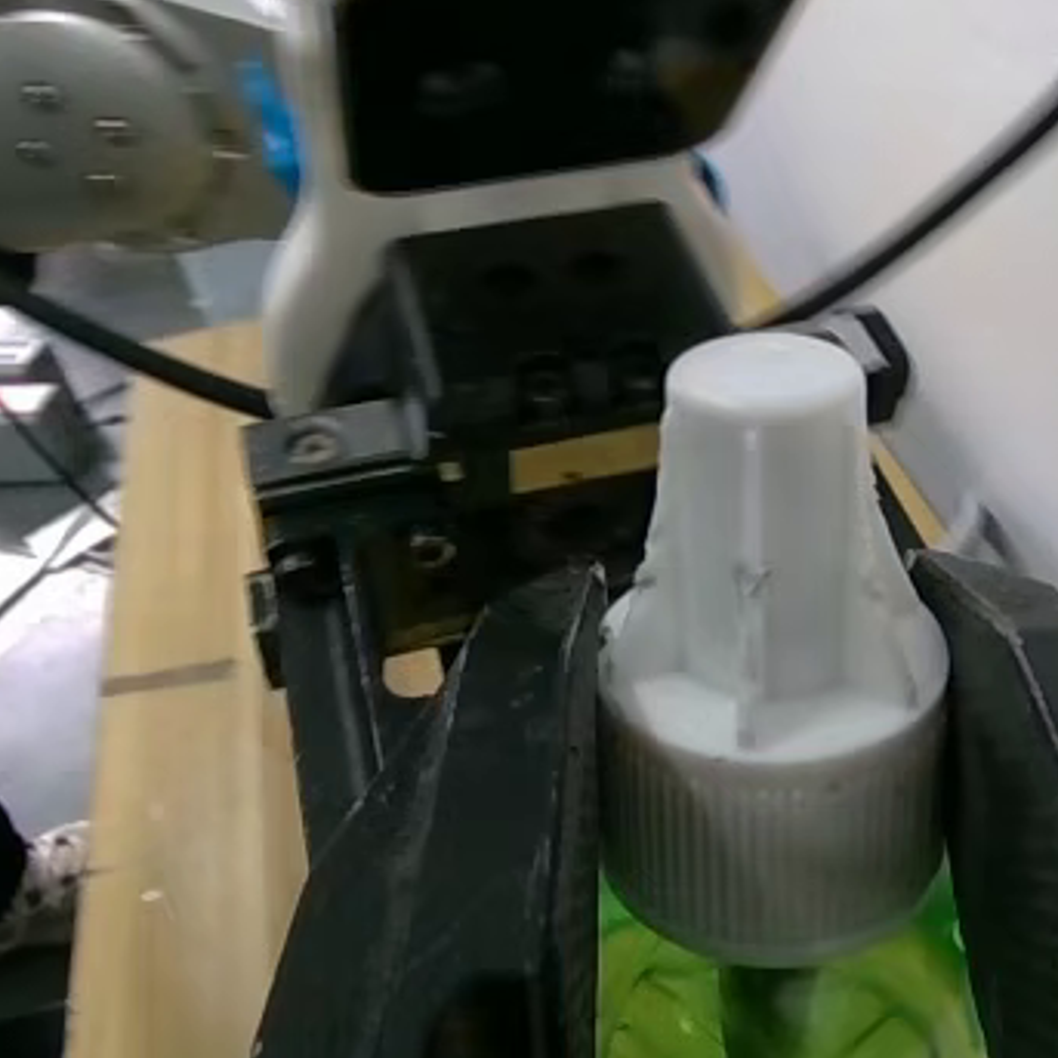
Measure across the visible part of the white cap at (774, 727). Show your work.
True span ≈ 4.4 cm
Endpoints: (774, 331), (774, 963)
Span in the image = 963 − 331 = 632 px
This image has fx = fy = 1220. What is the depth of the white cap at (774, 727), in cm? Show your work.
Distance = focal length × true span / span in the image = 1220 × 4.4 / 632 = 8.5 cm
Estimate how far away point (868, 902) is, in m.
0.084
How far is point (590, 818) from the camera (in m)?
0.077
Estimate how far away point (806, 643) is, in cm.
8.2
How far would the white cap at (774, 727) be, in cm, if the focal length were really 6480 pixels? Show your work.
Distance = focal length × true span / span in the image = 6480 × 4.4 / 632 = 45.1 cm
